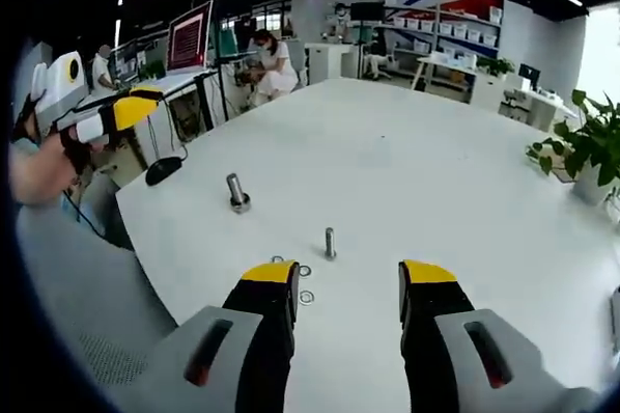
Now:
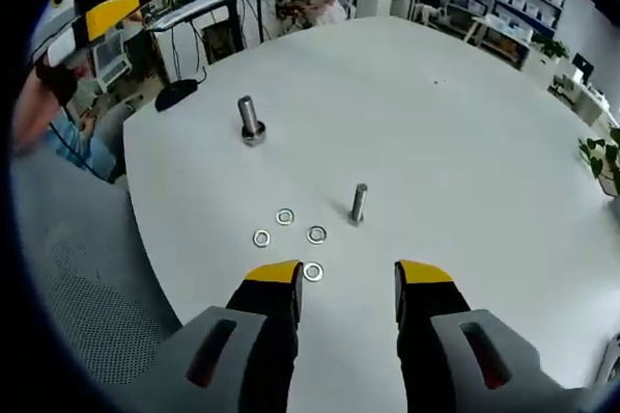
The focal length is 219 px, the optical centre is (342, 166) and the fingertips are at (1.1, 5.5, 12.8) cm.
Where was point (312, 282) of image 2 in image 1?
[305, 306]
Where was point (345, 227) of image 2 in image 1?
[324, 263]
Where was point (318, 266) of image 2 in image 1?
[309, 294]
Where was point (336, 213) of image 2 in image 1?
[315, 253]
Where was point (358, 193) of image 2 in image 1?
[328, 235]
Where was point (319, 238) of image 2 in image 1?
[306, 273]
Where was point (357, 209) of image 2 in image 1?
[329, 247]
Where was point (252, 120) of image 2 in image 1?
[239, 193]
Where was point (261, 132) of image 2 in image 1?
[247, 201]
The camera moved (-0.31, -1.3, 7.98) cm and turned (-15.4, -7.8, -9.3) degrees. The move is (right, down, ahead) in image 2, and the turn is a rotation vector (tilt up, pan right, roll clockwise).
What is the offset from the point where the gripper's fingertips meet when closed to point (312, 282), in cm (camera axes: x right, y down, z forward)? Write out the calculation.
In image 1: (305, 306)
Lens distortion: too large to triangulate
Estimated depth ≈ 18.5 cm
Right of the camera ≈ -2.8 cm
Down from the camera ≈ 11.0 cm
From the fingertips = (right, down, depth) - fingertips = (-2.8, 11.0, 18.5) - (1.1, 5.5, 12.8) = (-3.9, 5.5, 5.7) cm
Would the fingertips close on that exact spot? no
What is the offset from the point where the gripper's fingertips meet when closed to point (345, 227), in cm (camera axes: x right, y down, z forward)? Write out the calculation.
In image 1: (324, 263)
Lens distortion: too large to triangulate
Estimated depth ≈ 22.4 cm
Right of the camera ≈ 0.3 cm
Down from the camera ≈ 6.5 cm
From the fingertips = (right, down, depth) - fingertips = (0.3, 6.5, 22.4) - (1.1, 5.5, 12.8) = (-0.8, 1.0, 9.6) cm
Would the fingertips close on that exact spot? no
